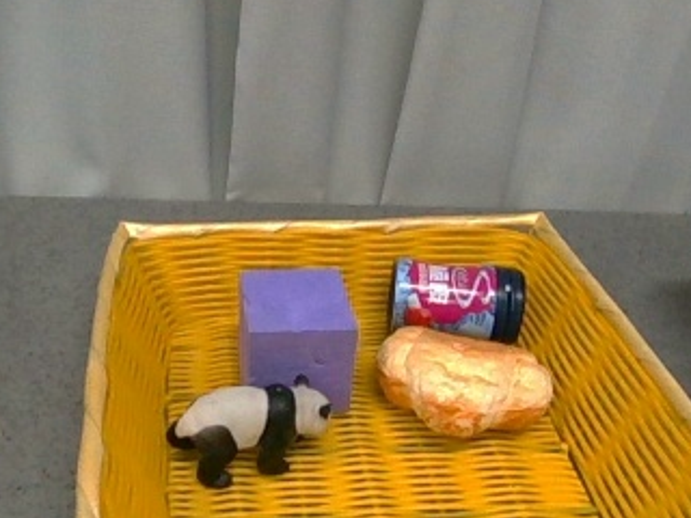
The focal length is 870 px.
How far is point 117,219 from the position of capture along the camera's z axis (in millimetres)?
656

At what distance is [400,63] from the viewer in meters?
0.654

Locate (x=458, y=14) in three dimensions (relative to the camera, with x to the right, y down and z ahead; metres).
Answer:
(0.079, -0.173, 0.619)

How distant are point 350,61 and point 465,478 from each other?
326 mm

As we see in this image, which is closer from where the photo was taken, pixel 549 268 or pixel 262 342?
pixel 262 342

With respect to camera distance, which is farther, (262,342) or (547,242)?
(547,242)

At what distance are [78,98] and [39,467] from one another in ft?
1.001

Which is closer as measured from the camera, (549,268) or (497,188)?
(549,268)

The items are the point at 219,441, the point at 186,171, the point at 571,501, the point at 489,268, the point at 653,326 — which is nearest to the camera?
the point at 219,441

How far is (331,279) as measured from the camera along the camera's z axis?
0.492 meters

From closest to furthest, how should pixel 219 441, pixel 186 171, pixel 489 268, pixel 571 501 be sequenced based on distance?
pixel 219 441, pixel 571 501, pixel 489 268, pixel 186 171

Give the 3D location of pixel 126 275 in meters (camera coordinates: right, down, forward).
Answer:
(-0.131, 0.010, 0.503)

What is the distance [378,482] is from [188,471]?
9.9cm

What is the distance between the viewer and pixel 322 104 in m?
0.651

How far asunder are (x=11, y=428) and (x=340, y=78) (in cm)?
34.7

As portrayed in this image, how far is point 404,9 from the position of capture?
632 mm

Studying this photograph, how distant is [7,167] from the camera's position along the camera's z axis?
2.173 ft

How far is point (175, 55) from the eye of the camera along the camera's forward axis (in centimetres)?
61.3

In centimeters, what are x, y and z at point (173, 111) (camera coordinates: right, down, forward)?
(-13.0, -11.1, 63.9)

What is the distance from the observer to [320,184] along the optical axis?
0.700 metres

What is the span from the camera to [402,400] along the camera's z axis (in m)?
0.477

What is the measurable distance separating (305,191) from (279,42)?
0.446ft

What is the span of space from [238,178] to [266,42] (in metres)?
0.120
